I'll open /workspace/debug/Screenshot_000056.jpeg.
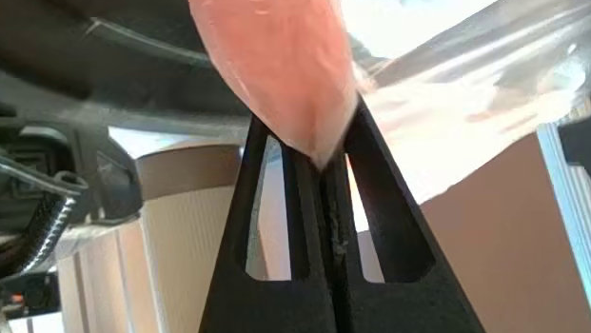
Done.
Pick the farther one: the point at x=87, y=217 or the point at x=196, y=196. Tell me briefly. Farther: the point at x=196, y=196
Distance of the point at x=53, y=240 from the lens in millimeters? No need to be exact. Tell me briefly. Around 402 millimeters.
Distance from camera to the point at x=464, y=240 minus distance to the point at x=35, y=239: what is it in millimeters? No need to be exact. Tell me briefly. 747 millimeters more distance.
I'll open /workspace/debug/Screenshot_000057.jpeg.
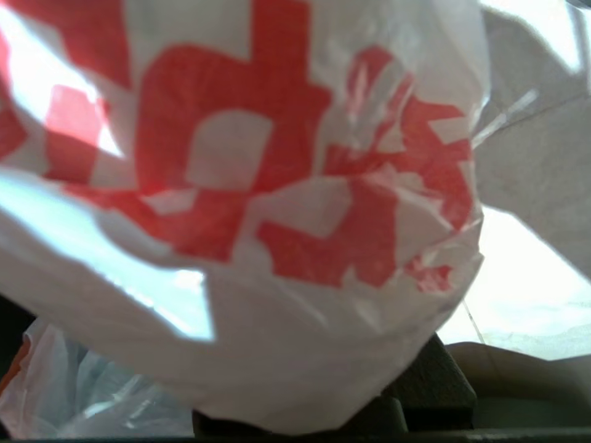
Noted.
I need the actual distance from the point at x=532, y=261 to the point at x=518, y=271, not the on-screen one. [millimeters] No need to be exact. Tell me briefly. The distance is about 17 millimeters.
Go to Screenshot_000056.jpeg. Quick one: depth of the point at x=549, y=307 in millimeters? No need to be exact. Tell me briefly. I'd say 1064 millimeters.
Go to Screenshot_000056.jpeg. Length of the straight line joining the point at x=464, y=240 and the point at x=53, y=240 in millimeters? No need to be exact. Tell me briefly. Roughly 880 millimeters in a straight line.
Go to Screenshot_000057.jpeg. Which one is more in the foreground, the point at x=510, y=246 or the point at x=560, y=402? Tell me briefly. Should be the point at x=510, y=246.
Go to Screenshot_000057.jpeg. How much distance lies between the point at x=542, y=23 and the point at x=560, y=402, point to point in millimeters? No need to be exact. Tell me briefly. approx 486 millimeters
